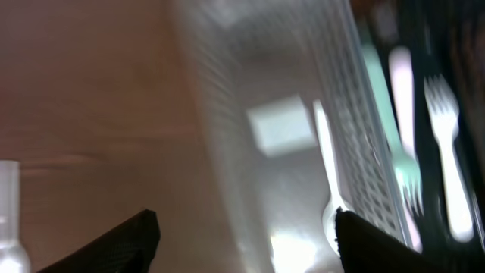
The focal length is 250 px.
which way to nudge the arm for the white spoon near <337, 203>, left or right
Right.
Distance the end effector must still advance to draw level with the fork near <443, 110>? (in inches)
6.4 in.
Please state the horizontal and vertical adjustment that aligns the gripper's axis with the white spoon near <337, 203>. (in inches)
Right: 4.1 in, down: 4.5 in.
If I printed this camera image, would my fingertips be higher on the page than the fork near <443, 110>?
No.
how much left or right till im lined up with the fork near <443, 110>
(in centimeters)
Right: 20.3 cm.
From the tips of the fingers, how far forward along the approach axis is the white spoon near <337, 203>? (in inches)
5.6 in.
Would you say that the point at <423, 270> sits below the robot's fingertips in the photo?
Yes.
